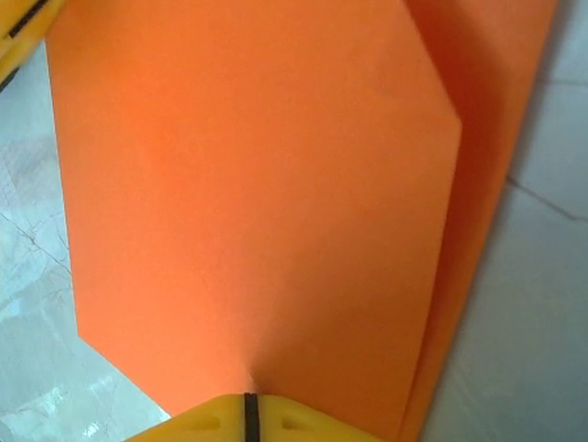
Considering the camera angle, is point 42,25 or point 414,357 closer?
point 414,357

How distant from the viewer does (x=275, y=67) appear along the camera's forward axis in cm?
6.6

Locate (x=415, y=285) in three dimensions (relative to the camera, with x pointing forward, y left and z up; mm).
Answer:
(64, -15, -8)

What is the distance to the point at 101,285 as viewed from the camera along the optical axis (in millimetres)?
117

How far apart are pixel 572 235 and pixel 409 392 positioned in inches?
1.19

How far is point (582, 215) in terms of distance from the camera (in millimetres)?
52

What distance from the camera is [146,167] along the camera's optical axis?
0.298ft

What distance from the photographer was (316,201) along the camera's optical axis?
69 millimetres

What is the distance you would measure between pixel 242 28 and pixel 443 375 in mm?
52

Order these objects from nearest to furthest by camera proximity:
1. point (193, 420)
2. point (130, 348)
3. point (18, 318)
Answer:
point (193, 420) < point (130, 348) < point (18, 318)

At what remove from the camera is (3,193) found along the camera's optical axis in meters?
0.145

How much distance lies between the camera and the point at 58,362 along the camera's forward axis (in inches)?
6.21

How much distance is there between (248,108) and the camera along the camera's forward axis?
71 millimetres

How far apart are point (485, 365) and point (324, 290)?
22 mm

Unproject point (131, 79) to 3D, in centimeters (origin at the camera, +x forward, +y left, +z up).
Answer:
(8.7, 2.8, 2.4)

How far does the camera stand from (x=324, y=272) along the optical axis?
7.2cm

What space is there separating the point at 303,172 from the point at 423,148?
1.7 centimetres

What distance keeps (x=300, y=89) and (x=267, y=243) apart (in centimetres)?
2.4

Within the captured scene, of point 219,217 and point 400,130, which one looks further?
point 219,217

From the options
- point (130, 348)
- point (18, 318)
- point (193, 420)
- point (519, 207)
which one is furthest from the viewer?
point (18, 318)

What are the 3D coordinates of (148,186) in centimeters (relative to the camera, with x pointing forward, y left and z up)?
(9.2, 2.7, 0.6)

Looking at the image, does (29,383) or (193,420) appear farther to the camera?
(29,383)

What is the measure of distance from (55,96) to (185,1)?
0.159 feet
